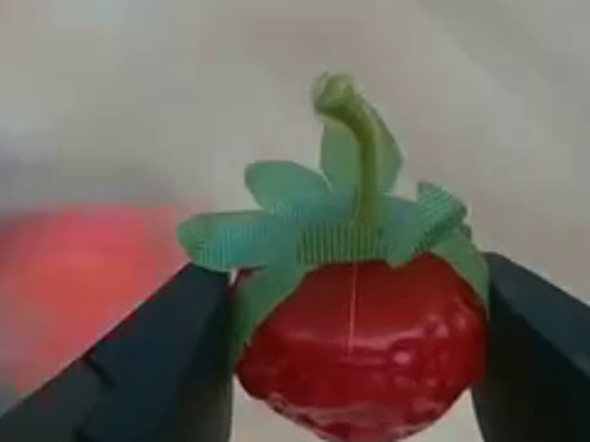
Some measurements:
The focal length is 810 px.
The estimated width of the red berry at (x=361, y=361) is 24mm.
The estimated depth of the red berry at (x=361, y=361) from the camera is 86mm.
